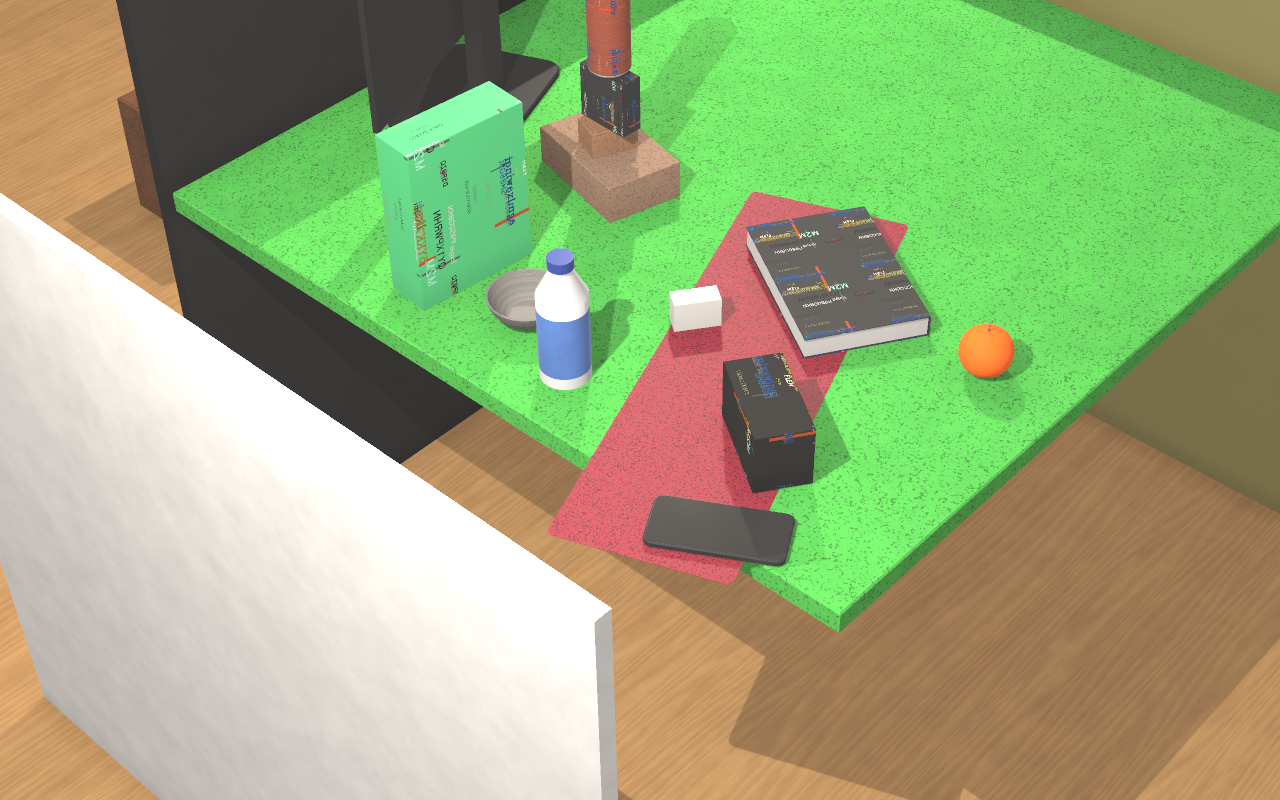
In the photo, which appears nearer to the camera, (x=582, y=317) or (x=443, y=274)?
(x=582, y=317)

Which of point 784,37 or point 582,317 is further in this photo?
point 784,37

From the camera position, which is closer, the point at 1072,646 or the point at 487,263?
the point at 487,263

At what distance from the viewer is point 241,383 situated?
1.809 metres

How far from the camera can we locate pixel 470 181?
227.2 centimetres

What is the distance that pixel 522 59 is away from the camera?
107.05 inches

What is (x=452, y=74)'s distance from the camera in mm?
2693

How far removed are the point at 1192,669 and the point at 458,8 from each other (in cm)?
136.0

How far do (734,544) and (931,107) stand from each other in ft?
2.824

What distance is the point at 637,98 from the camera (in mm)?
2419

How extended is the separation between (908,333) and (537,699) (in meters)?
0.761

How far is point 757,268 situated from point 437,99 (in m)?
0.546

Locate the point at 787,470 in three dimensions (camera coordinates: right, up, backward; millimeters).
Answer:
(154, -74, -2081)

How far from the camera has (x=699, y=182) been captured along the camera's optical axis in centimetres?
251.5

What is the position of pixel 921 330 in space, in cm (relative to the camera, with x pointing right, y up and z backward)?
(32.2, 7.9, -227.8)

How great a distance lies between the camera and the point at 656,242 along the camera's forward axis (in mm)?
2422

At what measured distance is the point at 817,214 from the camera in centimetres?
241.4

